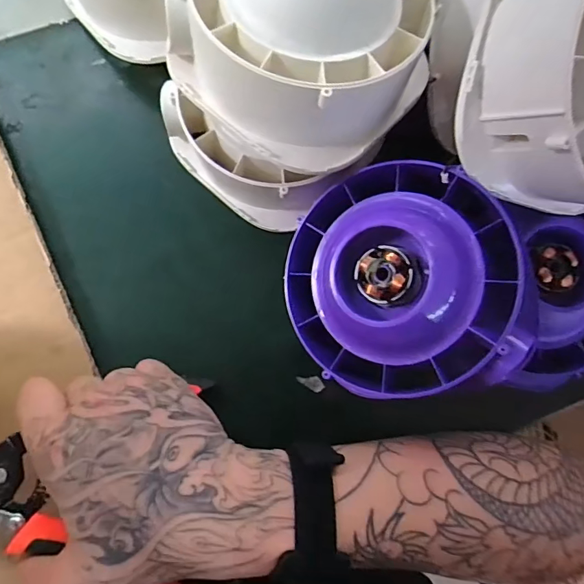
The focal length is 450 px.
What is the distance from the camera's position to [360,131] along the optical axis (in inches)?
10.17

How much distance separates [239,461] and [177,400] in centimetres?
4.8

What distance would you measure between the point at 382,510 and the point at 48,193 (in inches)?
11.93

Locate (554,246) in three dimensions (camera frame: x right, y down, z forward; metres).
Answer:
(0.154, -0.027, 0.267)

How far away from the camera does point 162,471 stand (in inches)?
8.70

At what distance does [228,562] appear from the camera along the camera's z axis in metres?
0.212

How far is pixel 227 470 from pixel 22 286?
18.9cm

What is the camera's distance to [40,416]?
0.767 ft

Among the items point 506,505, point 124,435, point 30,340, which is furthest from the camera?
point 30,340

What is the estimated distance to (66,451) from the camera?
22.2 centimetres

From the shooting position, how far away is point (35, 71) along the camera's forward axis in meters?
0.338

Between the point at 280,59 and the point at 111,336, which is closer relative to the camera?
the point at 280,59

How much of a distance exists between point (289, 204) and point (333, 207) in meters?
0.055

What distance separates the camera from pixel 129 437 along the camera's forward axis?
0.744ft

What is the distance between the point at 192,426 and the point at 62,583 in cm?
9.1

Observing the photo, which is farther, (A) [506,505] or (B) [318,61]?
(A) [506,505]

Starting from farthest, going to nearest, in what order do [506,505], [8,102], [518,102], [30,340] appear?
[8,102], [30,340], [506,505], [518,102]

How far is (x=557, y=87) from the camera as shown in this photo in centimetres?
18.7

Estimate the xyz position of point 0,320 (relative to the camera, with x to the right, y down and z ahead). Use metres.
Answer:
(-0.193, 0.019, 0.301)

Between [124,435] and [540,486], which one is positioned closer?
[124,435]

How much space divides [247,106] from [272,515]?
217mm

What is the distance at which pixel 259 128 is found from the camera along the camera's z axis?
258 mm

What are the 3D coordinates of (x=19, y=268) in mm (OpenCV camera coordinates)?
(-182, -16, 305)
